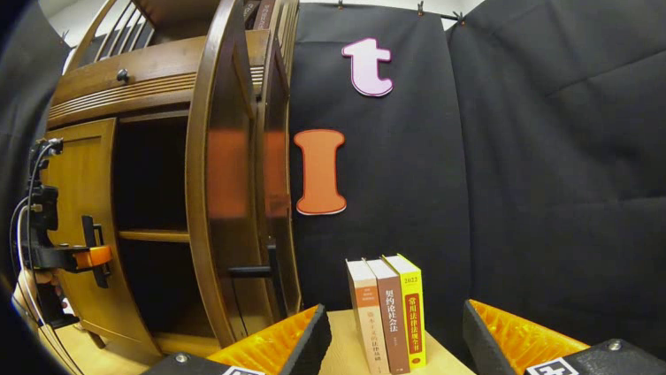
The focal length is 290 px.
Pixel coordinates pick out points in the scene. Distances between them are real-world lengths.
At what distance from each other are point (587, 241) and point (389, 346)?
579mm

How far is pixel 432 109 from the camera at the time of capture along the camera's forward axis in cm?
97.7

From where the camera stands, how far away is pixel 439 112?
38.44 inches

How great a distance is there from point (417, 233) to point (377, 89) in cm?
61.1

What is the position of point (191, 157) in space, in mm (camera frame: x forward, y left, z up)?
(130, 73, 16)

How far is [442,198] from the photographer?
3.100 feet

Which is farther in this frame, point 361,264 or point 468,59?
point 468,59

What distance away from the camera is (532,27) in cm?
62.1

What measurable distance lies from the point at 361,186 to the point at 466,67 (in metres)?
0.72

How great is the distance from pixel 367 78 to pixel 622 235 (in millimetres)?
1016

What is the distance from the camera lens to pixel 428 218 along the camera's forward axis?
3.080ft

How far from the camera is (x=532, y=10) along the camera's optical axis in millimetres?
597

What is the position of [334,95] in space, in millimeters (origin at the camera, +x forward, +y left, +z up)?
(966, 3, 371)

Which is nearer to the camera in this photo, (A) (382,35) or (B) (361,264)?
(B) (361,264)

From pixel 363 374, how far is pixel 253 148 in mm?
545

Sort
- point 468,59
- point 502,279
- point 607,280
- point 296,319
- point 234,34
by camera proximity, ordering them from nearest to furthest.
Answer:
1. point 296,319
2. point 234,34
3. point 607,280
4. point 502,279
5. point 468,59

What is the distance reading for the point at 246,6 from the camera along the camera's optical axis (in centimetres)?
63.0

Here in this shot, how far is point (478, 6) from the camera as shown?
2.884ft

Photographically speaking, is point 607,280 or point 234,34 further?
point 607,280

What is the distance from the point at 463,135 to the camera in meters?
0.98

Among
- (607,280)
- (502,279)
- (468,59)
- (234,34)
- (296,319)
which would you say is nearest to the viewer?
(296,319)

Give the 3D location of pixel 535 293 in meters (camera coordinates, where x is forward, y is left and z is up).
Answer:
(0.646, -0.598, -0.388)

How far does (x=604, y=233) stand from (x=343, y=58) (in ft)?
3.58
